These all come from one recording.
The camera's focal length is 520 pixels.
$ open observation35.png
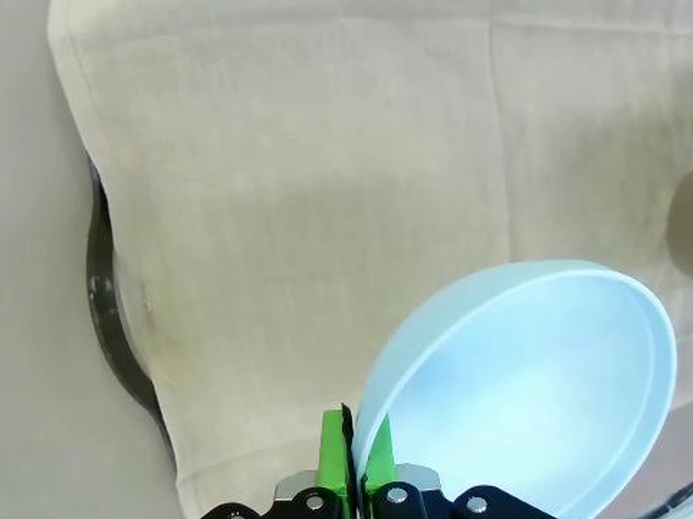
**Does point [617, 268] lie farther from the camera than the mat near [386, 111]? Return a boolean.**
true

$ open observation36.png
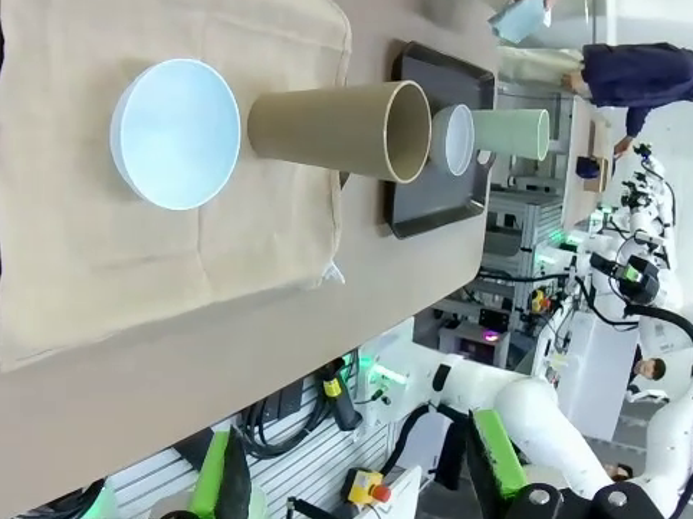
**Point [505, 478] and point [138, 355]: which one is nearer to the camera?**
point [505, 478]

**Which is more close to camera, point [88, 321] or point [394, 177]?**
point [88, 321]

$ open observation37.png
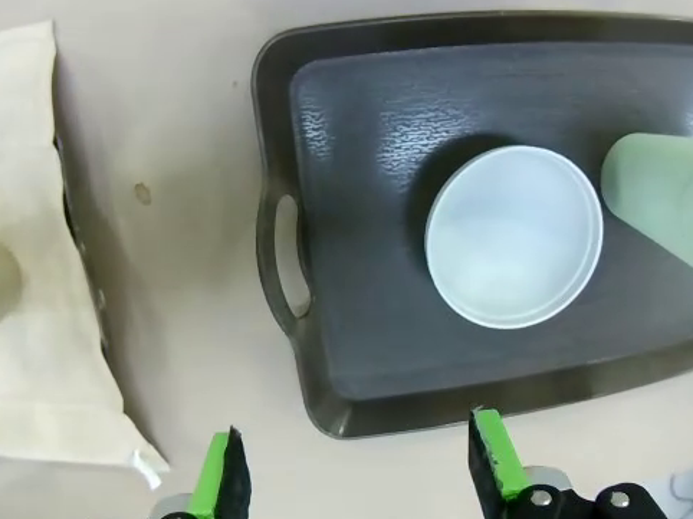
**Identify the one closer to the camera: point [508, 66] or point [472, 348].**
point [508, 66]

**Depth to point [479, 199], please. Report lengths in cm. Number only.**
33.9

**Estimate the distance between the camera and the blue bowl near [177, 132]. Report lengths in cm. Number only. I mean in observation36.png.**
39.3

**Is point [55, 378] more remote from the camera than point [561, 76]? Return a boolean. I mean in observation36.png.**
false

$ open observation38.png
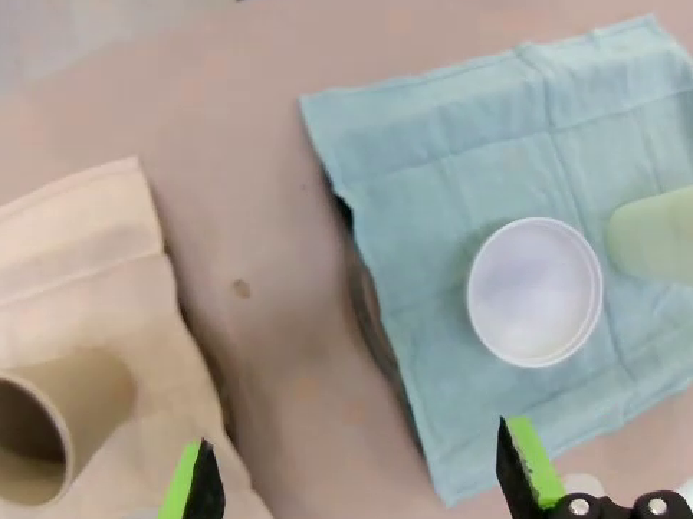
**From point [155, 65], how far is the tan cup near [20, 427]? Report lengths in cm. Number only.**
31.6

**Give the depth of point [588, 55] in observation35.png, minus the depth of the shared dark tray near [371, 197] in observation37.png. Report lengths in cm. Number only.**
-9.4

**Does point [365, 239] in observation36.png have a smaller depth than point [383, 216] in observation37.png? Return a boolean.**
false

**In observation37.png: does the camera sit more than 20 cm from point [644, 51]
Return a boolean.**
true

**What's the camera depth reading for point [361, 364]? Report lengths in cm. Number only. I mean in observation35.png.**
27.7

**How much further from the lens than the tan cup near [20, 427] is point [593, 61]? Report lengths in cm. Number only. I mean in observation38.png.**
9.6

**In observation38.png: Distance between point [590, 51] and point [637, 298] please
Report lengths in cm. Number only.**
23.6

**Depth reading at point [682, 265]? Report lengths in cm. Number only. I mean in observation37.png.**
37.2

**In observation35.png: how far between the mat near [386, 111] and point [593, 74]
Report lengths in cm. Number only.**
12.3

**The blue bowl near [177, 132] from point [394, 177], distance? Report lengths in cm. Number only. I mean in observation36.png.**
18.1

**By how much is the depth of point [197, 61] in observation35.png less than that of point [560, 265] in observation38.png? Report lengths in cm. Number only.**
20.0

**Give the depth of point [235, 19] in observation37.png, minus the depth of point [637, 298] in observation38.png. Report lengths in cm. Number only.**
-12.8

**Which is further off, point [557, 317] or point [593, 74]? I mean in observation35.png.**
point [593, 74]

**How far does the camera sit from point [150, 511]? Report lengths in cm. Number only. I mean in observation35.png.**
28.9

